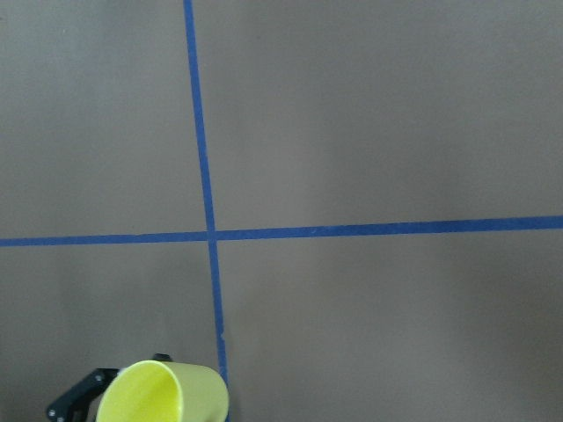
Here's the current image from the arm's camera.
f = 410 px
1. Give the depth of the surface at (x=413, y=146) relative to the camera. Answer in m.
0.338
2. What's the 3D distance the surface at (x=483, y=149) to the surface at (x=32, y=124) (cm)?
50.3
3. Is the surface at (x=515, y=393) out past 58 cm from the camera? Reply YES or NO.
NO.
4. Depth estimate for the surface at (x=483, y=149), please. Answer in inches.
12.6
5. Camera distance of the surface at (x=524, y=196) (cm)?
31.0
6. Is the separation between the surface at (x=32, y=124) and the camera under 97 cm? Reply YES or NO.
YES.
